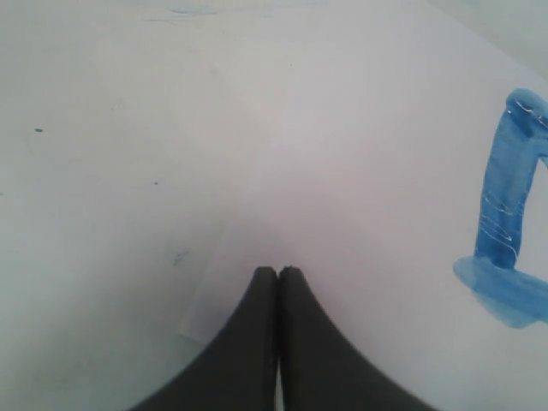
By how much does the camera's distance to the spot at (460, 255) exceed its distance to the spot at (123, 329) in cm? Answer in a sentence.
The distance from the camera to the spot at (460, 255) exceeds that to the spot at (123, 329) by 5.4 cm.
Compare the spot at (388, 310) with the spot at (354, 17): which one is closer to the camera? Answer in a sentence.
From the camera's viewpoint, the closer of the spot at (388, 310) and the spot at (354, 17) is the spot at (388, 310).
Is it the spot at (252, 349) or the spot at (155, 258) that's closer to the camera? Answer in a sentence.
Between the spot at (155, 258) and the spot at (252, 349), the nearer to the camera turns out to be the spot at (252, 349).
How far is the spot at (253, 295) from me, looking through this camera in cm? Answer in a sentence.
The camera is separated from the spot at (253, 295) by 9.7 cm.
